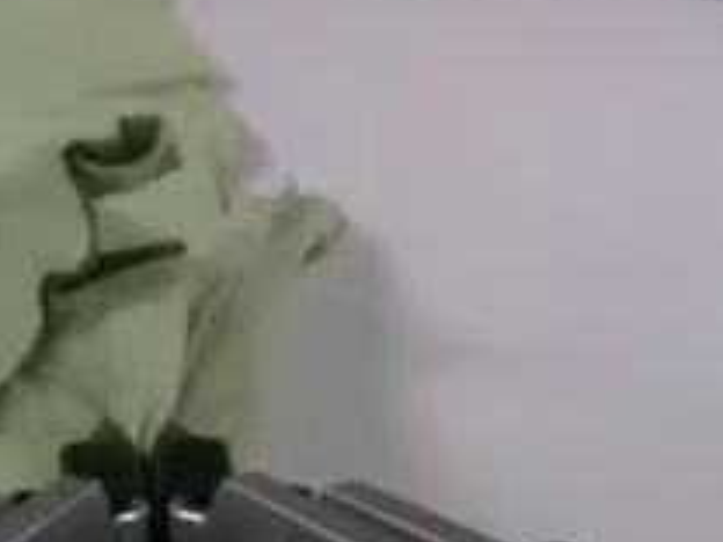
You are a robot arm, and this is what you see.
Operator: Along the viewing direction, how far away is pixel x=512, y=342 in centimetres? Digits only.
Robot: 37.6
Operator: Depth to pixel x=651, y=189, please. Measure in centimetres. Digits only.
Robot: 47.1
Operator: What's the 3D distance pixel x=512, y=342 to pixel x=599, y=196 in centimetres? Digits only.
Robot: 10.7
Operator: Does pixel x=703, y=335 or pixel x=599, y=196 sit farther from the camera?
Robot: pixel x=599, y=196
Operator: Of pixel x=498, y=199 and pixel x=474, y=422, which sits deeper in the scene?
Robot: pixel x=498, y=199
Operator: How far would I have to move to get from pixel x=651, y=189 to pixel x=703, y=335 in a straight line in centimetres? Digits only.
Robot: 9.3
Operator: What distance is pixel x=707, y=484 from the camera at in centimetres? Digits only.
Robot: 33.5
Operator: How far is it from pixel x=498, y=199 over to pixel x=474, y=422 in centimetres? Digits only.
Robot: 13.1
